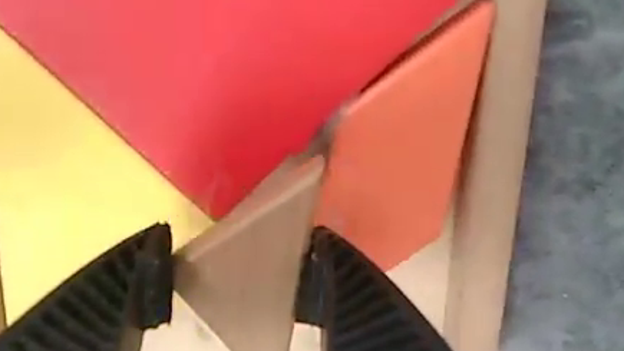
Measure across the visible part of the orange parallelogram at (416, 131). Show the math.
Physical size ≈ 2.6 cm
Edge pixels: (339, 115), (463, 142)
Size in the image = √((463 - 339)² + (142 - 115)²) = 127 px
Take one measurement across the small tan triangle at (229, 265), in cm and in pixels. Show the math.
Physical size ≈ 2.4 cm
Edge pixels: (175, 255), (298, 278)
Size in the image = √((298 - 175)² + (278 - 255)²) = 125 px
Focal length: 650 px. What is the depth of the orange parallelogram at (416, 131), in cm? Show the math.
Depth = focal length × physical size / size in the image = 650 × 2.6 / 127 = 13.3 cm
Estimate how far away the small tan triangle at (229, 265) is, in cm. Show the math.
Depth = focal length × physical size / size in the image = 650 × 2.4 / 125 = 12.5 cm
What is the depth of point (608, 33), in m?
0.135
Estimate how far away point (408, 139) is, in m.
0.133
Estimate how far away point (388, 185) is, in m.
0.136
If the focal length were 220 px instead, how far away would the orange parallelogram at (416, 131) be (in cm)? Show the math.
Depth = focal length × physical size / size in the image = 220 × 2.6 / 127 = 4.5 cm
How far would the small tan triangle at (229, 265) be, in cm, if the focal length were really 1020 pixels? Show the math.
Depth = focal length × physical size / size in the image = 1020 × 2.4 / 125 = 19.6 cm
